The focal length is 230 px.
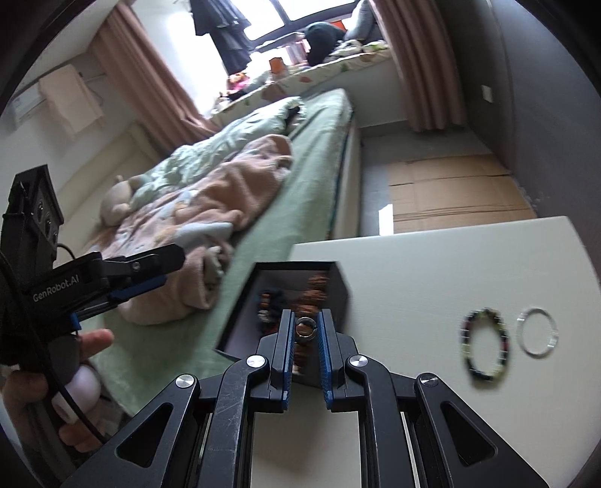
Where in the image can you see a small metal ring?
(305, 327)

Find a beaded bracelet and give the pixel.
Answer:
(485, 344)

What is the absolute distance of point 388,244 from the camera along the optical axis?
0.931 feet

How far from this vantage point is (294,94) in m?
1.36

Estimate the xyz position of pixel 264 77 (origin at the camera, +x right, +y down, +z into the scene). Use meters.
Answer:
(-0.383, -1.754, 1.711)

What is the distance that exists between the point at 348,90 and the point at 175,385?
5.707 ft

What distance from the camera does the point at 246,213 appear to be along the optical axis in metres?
0.45

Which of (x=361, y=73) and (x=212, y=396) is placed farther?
(x=361, y=73)

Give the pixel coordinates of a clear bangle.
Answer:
(537, 332)

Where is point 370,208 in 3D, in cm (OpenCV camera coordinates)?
(30.9, -23.0, 103.2)

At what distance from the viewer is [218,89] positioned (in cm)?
178.1

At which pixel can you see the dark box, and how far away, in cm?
(340, 289), 22.6 cm

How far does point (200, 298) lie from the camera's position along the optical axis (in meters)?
0.32

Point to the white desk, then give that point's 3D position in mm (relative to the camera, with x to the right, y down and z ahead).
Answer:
[432,263], at (149, 6, 239)

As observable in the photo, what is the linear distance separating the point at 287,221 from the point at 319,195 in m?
0.13

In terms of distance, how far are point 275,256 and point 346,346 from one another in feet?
0.92

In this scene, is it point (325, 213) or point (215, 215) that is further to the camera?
point (325, 213)

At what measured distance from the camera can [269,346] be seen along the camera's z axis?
9.2cm

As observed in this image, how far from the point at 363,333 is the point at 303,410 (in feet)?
0.33

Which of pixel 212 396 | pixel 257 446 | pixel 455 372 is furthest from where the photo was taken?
pixel 257 446

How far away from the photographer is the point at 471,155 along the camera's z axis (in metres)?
0.97

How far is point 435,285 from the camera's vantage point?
0.726 ft
